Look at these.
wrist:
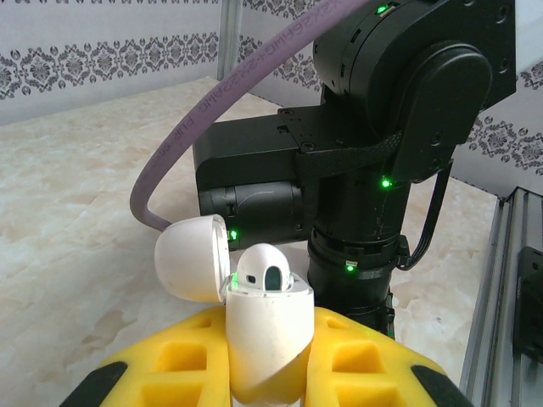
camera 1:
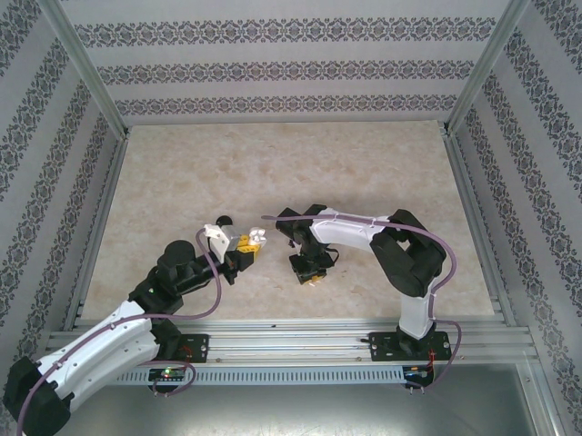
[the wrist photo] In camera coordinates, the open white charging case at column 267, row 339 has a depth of 67 mm.
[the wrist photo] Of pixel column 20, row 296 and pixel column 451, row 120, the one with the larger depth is pixel column 20, row 296.
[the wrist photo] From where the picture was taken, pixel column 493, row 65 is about 138 mm away.
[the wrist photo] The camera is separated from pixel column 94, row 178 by 457 mm.
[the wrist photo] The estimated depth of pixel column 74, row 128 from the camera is 556 mm.
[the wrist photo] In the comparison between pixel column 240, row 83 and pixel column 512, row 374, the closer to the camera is pixel column 240, row 83.
